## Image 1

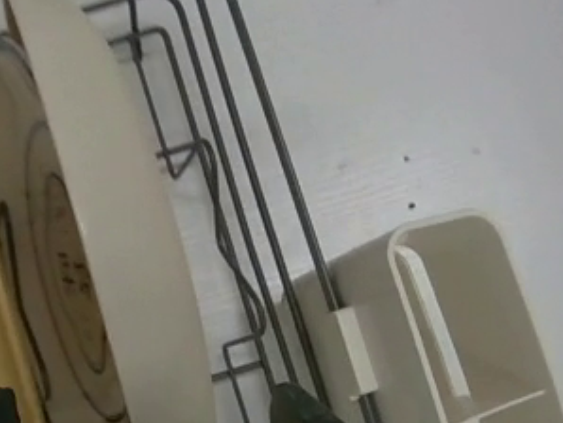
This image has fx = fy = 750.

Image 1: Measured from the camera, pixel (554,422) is 24.7 centimeters away.
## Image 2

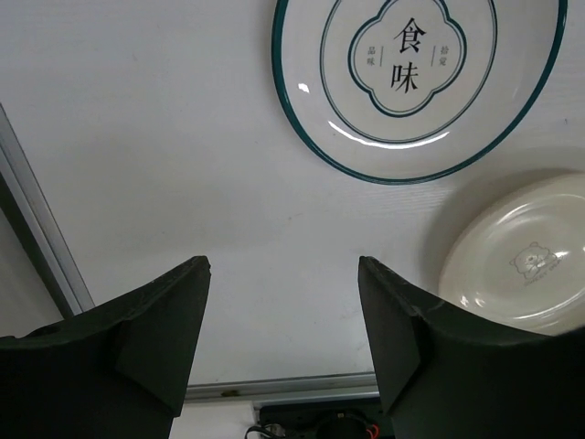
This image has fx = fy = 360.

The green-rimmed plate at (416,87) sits 25.0 centimeters from the camera.
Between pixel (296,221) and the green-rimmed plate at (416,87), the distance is 13.7 centimeters.
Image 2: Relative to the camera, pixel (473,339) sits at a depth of 6.2 centimeters.
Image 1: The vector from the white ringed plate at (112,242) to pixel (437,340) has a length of 12.9 centimeters.
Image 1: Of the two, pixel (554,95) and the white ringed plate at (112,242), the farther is pixel (554,95).
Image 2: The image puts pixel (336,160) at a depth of 27.4 centimeters.
